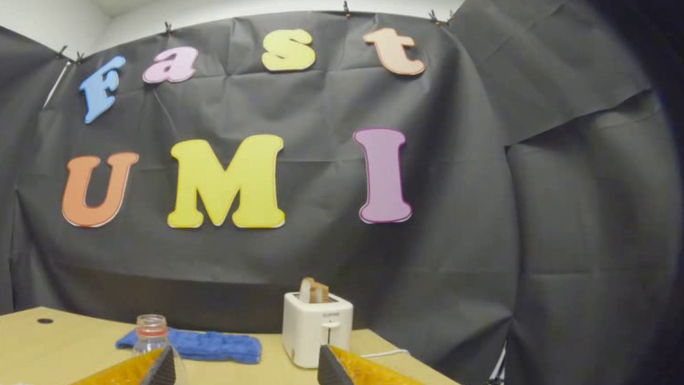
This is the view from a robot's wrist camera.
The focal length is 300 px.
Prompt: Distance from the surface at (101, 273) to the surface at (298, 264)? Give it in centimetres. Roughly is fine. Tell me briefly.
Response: Just about 66 centimetres.

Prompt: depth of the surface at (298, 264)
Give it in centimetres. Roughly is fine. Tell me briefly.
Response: Depth: 77 centimetres.

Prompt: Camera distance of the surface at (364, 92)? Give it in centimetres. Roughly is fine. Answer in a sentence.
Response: It's roughly 96 centimetres from the lens.

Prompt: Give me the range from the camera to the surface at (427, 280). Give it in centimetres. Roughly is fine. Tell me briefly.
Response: Around 78 centimetres.

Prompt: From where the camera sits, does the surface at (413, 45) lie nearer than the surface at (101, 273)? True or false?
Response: False.

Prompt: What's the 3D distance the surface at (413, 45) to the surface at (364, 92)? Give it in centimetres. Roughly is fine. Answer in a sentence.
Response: My estimate is 42 centimetres.

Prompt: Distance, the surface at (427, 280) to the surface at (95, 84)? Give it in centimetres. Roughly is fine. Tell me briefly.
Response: Roughly 165 centimetres in a straight line.

